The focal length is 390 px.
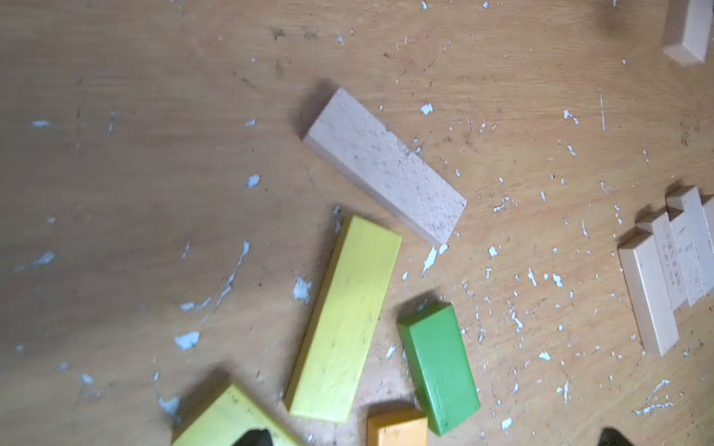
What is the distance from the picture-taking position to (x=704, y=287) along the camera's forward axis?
11.82 inches

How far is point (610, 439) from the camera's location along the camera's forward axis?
79 mm

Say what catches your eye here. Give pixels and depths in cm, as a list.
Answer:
- pale block (384, 164): 19.8 cm

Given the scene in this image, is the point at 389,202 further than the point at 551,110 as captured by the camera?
No

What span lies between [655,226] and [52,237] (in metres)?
0.37

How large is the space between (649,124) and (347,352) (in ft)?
1.02

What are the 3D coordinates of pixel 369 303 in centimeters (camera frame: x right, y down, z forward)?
(0.8, 3.7, 19.2)

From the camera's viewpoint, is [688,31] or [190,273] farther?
[688,31]

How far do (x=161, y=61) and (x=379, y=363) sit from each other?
165 millimetres

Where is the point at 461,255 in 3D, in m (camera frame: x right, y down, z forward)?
(0.065, 0.019, 0.227)

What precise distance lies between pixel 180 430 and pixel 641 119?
373 mm

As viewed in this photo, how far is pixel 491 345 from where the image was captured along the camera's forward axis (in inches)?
9.14

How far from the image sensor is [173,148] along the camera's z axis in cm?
17.9

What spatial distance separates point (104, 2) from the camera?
6.85 inches

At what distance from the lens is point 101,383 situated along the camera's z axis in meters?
0.17

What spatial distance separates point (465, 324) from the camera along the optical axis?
0.743ft

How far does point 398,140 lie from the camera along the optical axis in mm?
201

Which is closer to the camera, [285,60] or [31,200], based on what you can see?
[31,200]
